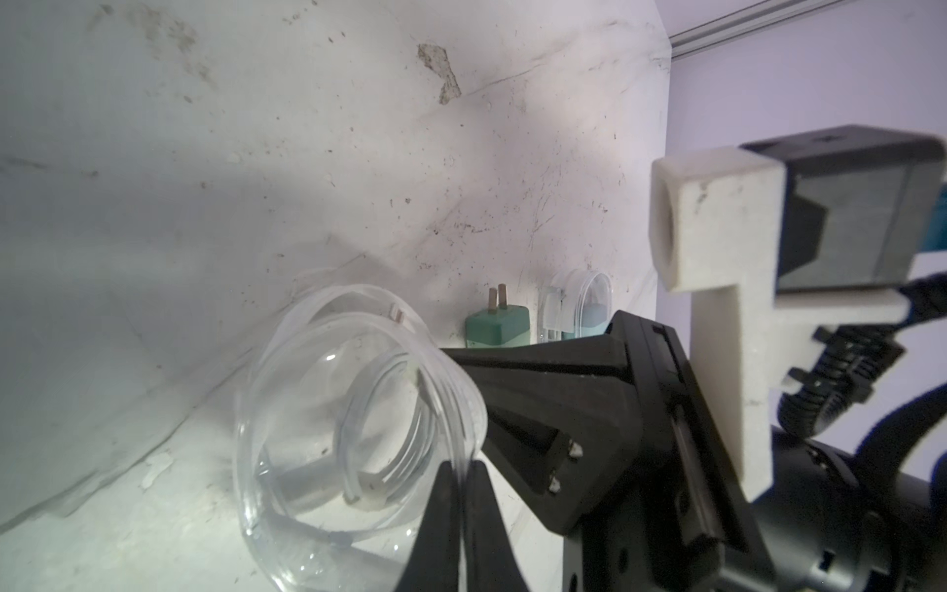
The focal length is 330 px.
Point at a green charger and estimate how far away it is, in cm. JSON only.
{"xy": [497, 327], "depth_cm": 20.1}
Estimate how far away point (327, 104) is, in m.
0.140
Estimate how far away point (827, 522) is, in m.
0.106
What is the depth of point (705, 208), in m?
0.075
